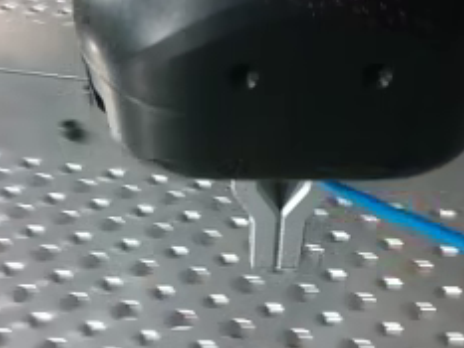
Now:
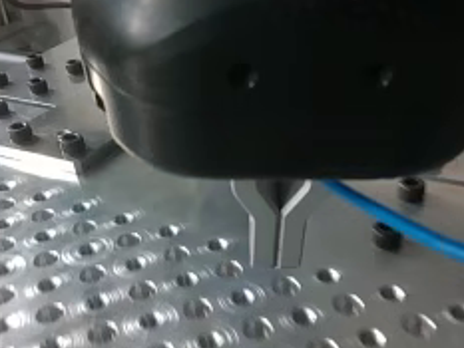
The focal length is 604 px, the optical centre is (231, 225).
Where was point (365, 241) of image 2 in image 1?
[60, 136]
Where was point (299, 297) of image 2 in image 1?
[8, 180]
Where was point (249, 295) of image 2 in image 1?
out of view
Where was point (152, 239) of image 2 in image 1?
out of view
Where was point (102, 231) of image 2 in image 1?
out of view
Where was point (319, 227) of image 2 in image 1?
[28, 130]
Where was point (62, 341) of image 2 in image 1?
out of view
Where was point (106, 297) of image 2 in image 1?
out of view
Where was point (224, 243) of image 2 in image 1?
out of view
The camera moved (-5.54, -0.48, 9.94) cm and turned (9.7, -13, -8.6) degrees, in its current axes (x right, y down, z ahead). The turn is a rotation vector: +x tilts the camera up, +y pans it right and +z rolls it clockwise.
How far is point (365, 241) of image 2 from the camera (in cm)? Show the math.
In image 1: (60, 136)
Lens distortion: small
Without the rotation = (60, 136) rotated by (-9.7, 13, 8.6) degrees = (209, 227)
Shift in x = 209 - 365 = -156 px
Pixels from centre = 209 - 231 = -22 px
Depth = (focal length * move right - pixels from centre * move ahead) / shift = (604 * (-5.54) - (-22) * 9.94) / (-156) = (-3346.16 - (-218.68)) / (-156) = -3127.48 / (-156) = 20.0 cm
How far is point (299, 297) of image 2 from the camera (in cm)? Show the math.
In image 1: (8, 180)
Lens distortion: small
Without the rotation = (8, 180) rotated by (-9.7, 13, 8.6) degrees = (155, 261)
Shift in x = 155 - 299 = -144 px
Pixels from centre = 155 - 231 = -76 px
Depth = (focal length * move right - pixels from centre * move ahead) / shift = (604 * (-5.54) - (-76) * 9.94) / (-144) = (-3346.16 - (-755.44)) / (-144) = -2590.72 / (-144) = 18.0 cm
